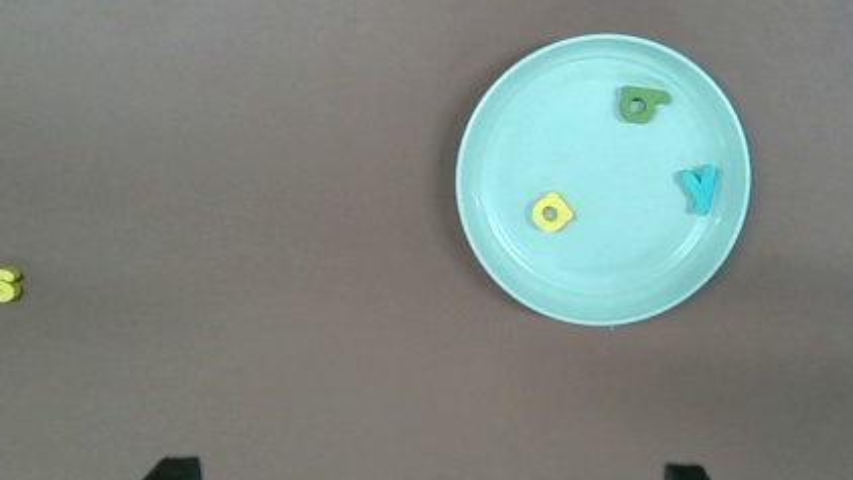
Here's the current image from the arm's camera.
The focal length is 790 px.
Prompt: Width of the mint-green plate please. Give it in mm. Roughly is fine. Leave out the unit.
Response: 199

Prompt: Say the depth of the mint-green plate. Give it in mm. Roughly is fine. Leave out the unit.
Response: 556

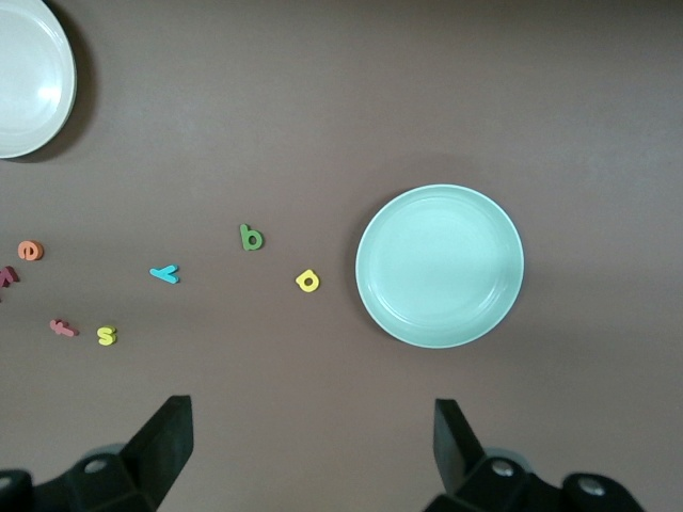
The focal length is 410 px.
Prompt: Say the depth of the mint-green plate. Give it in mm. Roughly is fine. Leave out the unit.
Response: 506

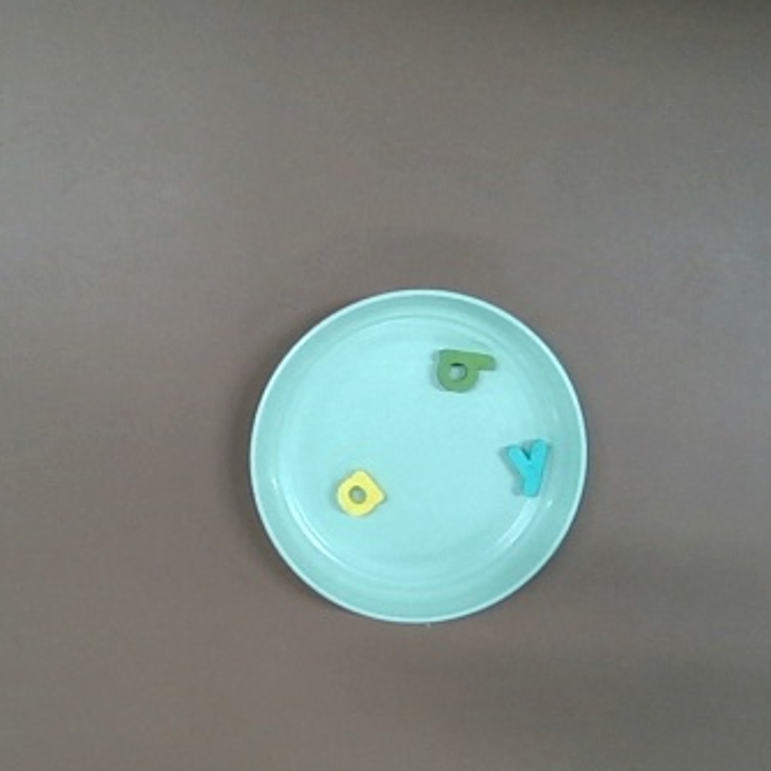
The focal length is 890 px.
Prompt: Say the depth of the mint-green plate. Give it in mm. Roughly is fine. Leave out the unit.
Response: 540

